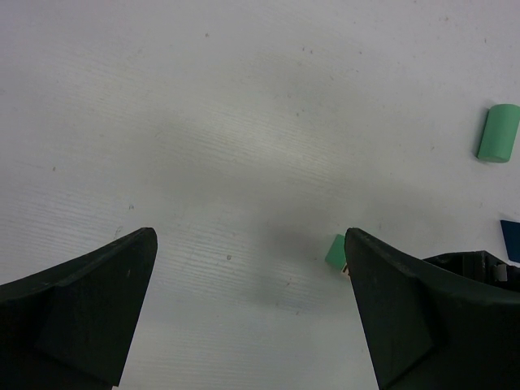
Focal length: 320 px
- After turning the image 90 degrees counterclockwise, is the green cylinder at pixel (498, 133) below or above the small green block at pixel (335, 249)?
- Above.
- If you average the pixel positions of the small green block at pixel (335, 249) and the green cylinder at pixel (498, 133), is the result to the right or left of the small green block at pixel (335, 249)?
- Right.
